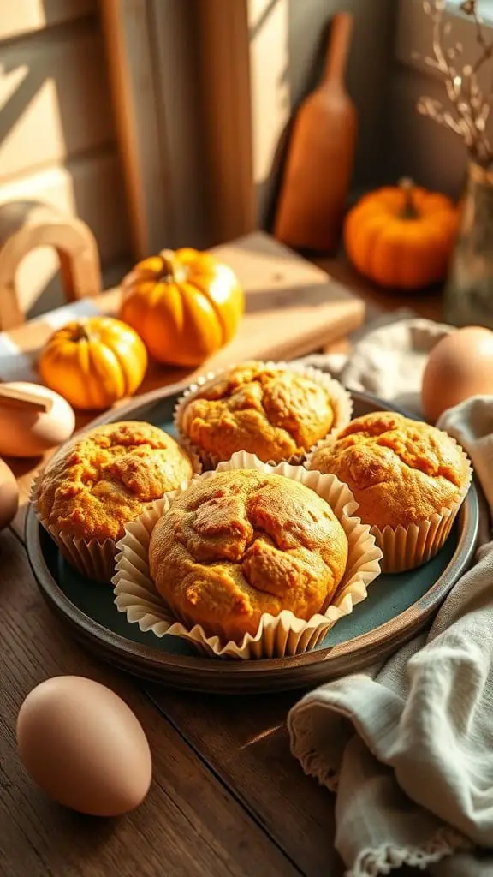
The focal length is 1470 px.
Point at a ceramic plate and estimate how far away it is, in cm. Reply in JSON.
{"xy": [226, 675], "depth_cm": 60.2}
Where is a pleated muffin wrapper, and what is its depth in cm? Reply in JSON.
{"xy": [271, 627], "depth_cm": 59.1}
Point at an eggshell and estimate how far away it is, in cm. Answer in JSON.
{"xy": [83, 746], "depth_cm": 55.8}
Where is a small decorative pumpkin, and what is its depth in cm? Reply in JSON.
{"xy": [182, 305], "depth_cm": 78.2}
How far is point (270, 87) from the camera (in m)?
0.950
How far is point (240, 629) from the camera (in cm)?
59.6
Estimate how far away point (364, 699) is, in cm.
58.1
